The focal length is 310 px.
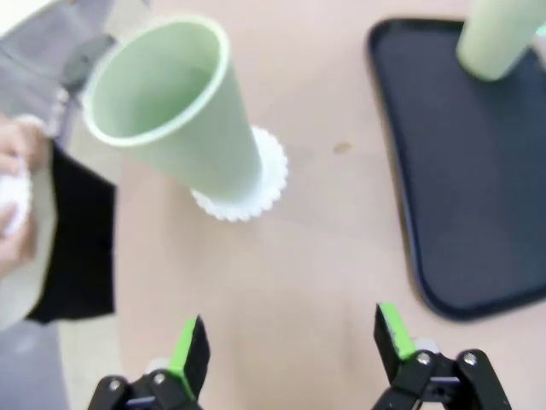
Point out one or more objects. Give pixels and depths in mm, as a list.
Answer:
- coaster [268,175]: 292 mm
- cup [170,112]: 218 mm

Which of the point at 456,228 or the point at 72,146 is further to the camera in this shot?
the point at 72,146

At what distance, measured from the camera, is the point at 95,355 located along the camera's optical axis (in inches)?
47.98

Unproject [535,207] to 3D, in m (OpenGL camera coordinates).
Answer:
(0.275, 0.002, -0.240)

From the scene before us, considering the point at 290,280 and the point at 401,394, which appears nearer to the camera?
the point at 401,394

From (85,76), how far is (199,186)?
3.896 ft

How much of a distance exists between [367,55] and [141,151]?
262 millimetres

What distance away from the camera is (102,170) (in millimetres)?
1361

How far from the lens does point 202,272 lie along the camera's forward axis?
0.282 m

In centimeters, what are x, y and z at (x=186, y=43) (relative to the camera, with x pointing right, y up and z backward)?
(-5.3, 10.3, -16.9)

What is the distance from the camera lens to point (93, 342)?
1.235 meters

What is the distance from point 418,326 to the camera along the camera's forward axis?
0.241 metres

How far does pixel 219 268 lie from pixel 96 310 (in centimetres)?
40.4

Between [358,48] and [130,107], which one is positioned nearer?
[130,107]

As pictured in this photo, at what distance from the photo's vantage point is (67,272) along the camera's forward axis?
0.420 meters

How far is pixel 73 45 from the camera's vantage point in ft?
5.844

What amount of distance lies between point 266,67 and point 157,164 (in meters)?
0.213

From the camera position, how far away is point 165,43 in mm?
167
